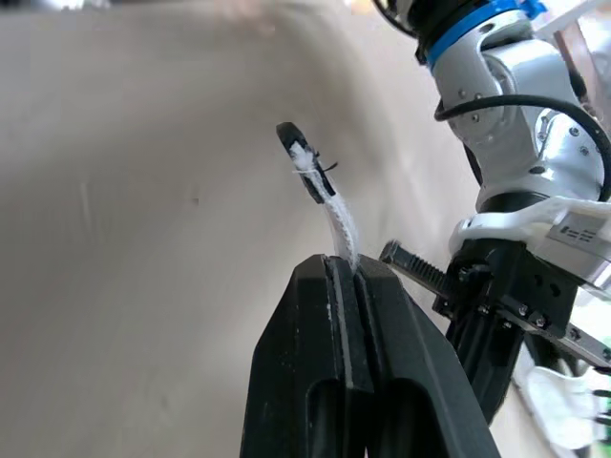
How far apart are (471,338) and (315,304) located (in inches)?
4.64

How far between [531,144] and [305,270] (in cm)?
17.1

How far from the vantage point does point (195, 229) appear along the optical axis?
12.2 cm

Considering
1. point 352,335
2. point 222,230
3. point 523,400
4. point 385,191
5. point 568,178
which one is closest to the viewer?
point 352,335

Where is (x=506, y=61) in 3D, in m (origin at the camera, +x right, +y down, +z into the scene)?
(0.104, -0.088, 0.192)

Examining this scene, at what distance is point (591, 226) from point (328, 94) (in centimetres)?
15.5

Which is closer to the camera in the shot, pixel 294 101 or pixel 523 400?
pixel 294 101

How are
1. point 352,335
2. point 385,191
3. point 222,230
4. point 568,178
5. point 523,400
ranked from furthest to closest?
point 523,400 > point 385,191 > point 568,178 > point 222,230 > point 352,335

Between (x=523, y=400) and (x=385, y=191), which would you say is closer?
(x=385, y=191)

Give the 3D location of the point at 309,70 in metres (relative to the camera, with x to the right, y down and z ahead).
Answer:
(0.001, -0.095, 0.219)

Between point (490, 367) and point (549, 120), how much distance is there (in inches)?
5.05

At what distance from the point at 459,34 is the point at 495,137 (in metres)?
0.061

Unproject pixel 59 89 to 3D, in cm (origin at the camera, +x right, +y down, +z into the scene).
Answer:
(-6.9, -3.9, 10.2)

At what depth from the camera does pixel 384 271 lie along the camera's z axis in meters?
0.081

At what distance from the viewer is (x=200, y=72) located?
14.7 cm

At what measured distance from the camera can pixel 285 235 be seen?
154 millimetres

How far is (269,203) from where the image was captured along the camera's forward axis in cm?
15.3

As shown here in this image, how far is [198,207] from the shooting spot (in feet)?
0.412

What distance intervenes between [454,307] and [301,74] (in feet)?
0.488

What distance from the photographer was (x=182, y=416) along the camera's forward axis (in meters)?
0.098

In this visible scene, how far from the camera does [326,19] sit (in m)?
0.263

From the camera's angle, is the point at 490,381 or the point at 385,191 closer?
the point at 490,381

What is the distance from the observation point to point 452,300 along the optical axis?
0.557ft
